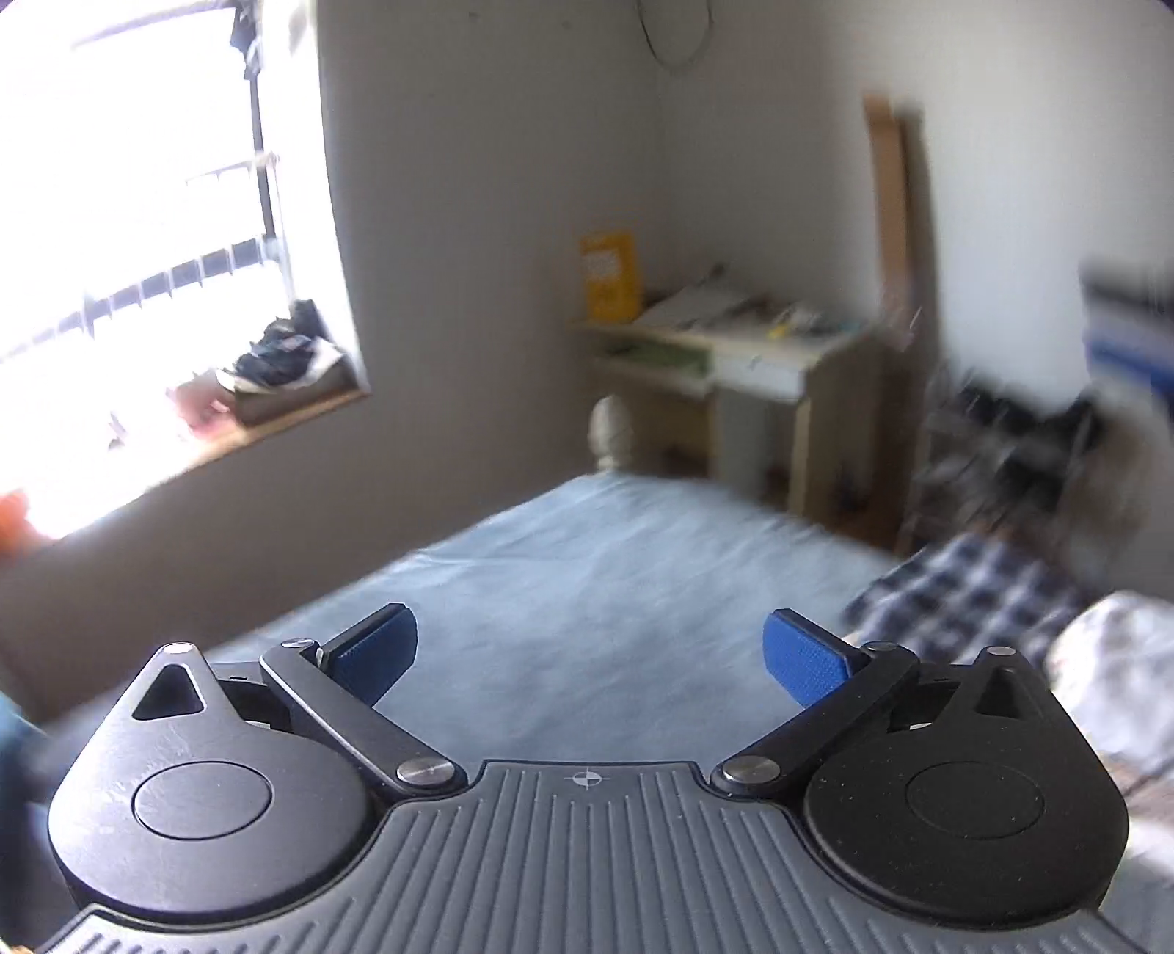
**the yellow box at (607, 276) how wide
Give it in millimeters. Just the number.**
180

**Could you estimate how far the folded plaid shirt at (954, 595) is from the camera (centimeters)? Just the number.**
53.3

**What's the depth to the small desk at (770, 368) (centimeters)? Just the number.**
133.7

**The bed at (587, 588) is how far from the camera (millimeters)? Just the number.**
839

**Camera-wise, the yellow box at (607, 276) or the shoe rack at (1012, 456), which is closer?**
shoe rack

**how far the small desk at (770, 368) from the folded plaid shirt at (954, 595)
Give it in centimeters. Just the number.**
91.0

